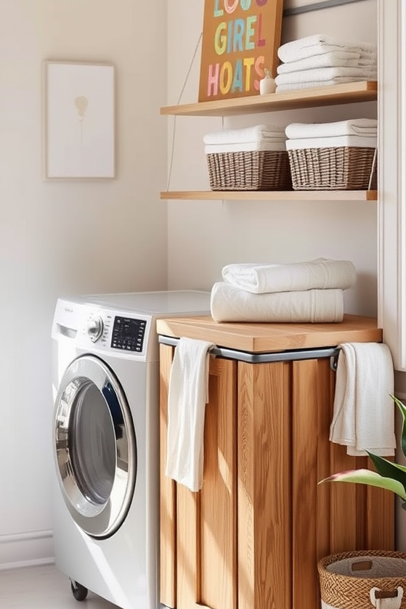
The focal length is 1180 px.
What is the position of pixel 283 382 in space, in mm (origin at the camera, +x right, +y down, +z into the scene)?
(198, 190, 2913)

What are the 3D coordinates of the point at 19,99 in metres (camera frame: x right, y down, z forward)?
(-0.65, -0.72, 4.13)

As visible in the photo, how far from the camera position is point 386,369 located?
3.03 metres

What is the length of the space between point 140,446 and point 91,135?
1.39 meters

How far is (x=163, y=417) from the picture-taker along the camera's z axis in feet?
10.7

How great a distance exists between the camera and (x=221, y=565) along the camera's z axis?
3043 millimetres

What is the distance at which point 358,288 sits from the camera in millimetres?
3380

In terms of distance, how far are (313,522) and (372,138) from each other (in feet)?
3.33

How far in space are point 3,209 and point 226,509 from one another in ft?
5.24

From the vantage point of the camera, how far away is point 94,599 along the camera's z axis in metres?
3.86

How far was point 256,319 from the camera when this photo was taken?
309cm

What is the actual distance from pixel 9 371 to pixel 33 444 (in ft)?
0.91

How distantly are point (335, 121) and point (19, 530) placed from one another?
6.10 ft

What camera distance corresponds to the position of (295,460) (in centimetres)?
293

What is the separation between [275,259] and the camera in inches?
149

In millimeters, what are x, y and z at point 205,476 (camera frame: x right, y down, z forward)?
(6, 444, 3092)

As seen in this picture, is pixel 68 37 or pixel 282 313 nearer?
pixel 282 313

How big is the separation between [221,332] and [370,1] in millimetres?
1046

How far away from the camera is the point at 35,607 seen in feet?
12.3

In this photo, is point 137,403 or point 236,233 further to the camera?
point 236,233
